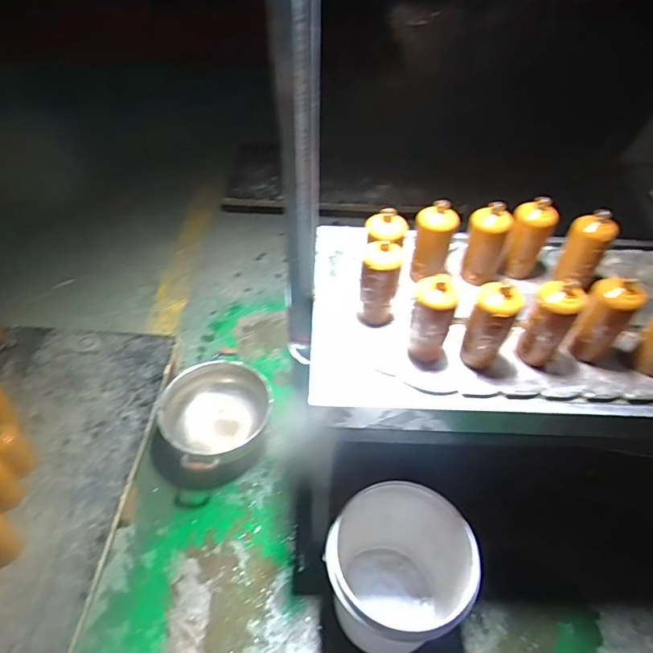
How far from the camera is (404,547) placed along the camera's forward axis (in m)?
1.273

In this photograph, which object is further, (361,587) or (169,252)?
(169,252)

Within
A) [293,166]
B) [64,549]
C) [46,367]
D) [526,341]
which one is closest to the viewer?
[293,166]

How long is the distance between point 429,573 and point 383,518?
0.626 feet

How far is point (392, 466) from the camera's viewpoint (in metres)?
1.702

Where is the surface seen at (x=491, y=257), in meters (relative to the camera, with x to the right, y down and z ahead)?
(0.378, -0.157, 1.108)

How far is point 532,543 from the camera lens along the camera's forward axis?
1.607 metres

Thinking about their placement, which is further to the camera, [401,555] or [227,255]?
[227,255]

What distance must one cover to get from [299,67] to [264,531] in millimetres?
1175

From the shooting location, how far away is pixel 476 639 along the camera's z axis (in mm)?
1228

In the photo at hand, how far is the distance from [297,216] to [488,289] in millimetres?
367

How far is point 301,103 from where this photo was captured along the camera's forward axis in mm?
749

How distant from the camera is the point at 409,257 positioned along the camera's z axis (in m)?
1.094

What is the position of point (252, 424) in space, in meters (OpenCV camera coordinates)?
(-0.232, 0.305, 1.512)

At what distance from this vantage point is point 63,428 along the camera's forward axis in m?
1.449

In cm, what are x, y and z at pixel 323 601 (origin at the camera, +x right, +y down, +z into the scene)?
(-0.7, 71.3, 125.7)

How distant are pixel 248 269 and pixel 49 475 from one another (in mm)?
1122

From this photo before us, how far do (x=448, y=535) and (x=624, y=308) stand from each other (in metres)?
0.651

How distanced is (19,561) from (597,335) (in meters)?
1.463

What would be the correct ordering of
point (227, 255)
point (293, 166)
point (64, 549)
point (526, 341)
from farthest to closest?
1. point (227, 255)
2. point (64, 549)
3. point (526, 341)
4. point (293, 166)

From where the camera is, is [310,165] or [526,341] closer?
[310,165]

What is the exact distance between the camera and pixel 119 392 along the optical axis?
1544mm

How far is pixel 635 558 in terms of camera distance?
1.463m
